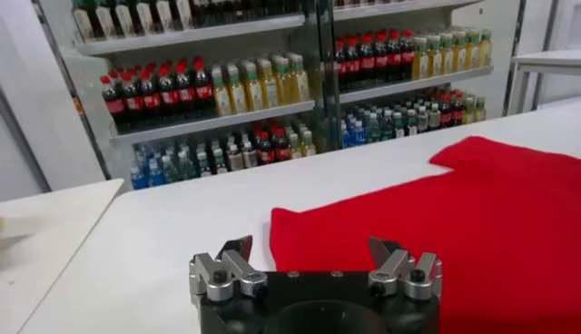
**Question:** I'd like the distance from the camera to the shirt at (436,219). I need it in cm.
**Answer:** 39.1 cm.

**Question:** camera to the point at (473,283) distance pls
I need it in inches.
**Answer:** Roughly 11.5 in from the viewpoint.

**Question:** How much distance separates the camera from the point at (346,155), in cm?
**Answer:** 60.7 cm, roughly.

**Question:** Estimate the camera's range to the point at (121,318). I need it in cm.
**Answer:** About 31.1 cm.

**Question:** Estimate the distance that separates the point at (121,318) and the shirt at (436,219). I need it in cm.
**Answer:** Roughly 38.8 cm.

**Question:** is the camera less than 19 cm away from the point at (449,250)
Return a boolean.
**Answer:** false

